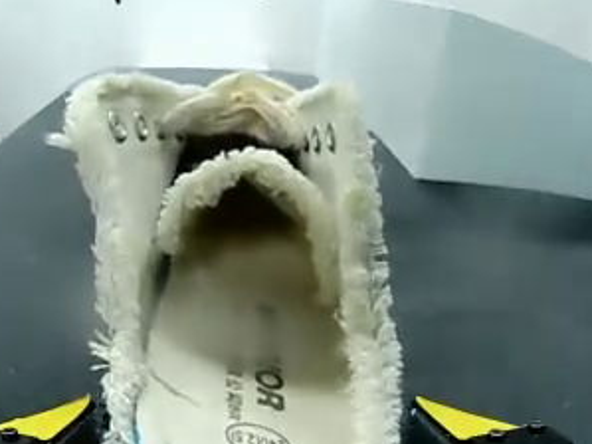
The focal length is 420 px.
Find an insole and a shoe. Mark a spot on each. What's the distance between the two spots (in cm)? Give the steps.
Insole: at (244, 423), depth ~ 10.2 cm
Shoe: at (248, 345), depth ~ 13.1 cm
Offset in the image plane ~ 1.4 cm
Depth offset = 13.1 - 10.2 = 2.9 cm
Total distance = sqrt(offset in the image plane**2 + depth offset**2) = sqrt(1.4**2 + 2.9**2) = 3.2 cm
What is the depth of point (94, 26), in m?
1.277
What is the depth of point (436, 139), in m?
0.296
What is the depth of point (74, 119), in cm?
10.3
